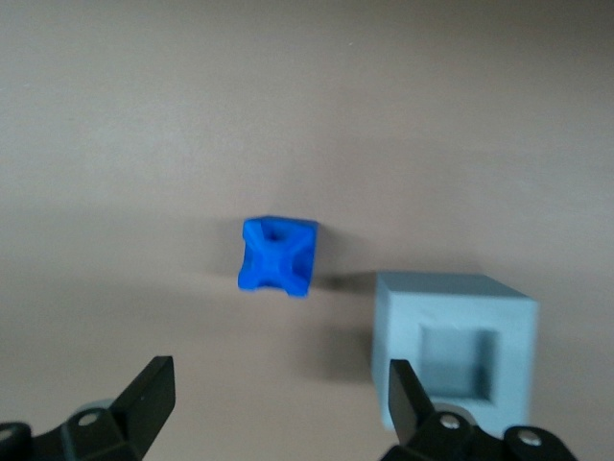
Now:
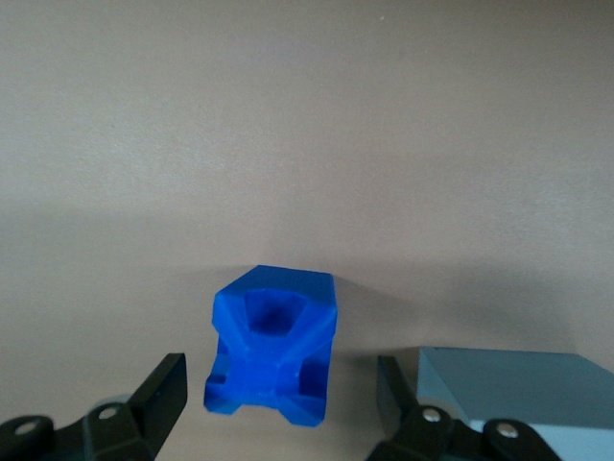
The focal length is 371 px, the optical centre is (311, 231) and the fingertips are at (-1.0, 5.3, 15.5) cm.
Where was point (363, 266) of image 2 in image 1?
[338, 215]
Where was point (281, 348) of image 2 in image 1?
[283, 250]
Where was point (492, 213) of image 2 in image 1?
[428, 179]
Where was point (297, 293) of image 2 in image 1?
[292, 224]
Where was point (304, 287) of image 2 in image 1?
[297, 222]
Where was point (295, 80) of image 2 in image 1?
[291, 87]
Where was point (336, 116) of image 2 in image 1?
[319, 112]
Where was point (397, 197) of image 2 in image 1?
[362, 168]
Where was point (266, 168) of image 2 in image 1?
[271, 149]
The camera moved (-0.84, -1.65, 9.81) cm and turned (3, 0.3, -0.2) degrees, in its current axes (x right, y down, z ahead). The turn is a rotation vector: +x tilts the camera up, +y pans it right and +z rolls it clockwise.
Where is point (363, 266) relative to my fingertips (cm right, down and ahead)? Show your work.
Same point in image 1: (338, 215)
Lens distortion: small
Corrected for the turn = (338, 215) rotated by (-3, -0.3, 0.2) degrees = (336, 235)
Parallax in y = 235 − 266 = -31 px
Pixels from centre = 235 − 231 = 4 px
Depth = (focal length × move down − pixels from centre × move ahead) / parallax = (371 × (-1.65) − 4 × 9.81) / (-31) = (-612.15 − 39.24) / (-31) = -651.39 / (-31) = 21.0 cm
Right of the camera = (x − centre x) × depth / focal length = (363 − 311) × 21.0 / 371 = 2.9 cm
Down from the camera = (y − centre y) × depth / focal length = (266 − 231) × 21.0 / 371 = 2.0 cm
Offset = (right, down, depth) − fingertips = (2.9, 2.0, 21.0) − (-1.0, 5.3, 15.5) = (3.9, -3.3, 5.5) cm
Between the fingers? no
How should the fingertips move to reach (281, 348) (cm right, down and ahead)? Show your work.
Same point in image 1: (283, 250)
Lens distortion: small
Corrected for the turn = (283, 250) rotated by (-3, -0.3, 0.2) degrees = (281, 269)
Parallax in y = 269 − 348 = -79 px
Pixels from centre = 269 − 231 = 38 px
Depth = (focal length × move down − pixels from centre × move ahead) / parallax = (371 × (-1.65) − 38 × 9.81) / (-79) = (-612.15 − 372.78) / (-79) = -984.93 / (-79) = 12.5 cm
Right of the camera = (x − centre x) × depth / focal length = (281 − 311) × 12.5 / 371 = -1.0 cm
Down from the camera = (y − centre y) × depth / focal length = (348 − 231) × 12.5 / 371 = 3.9 cm
Offset = (right, down, depth) − fingertips = (-1.0, 3.9, 12.5) − (-1.0, 5.3, 15.5) = (0.0, -1.4, -3.0) cm
Between the fingers? maybe
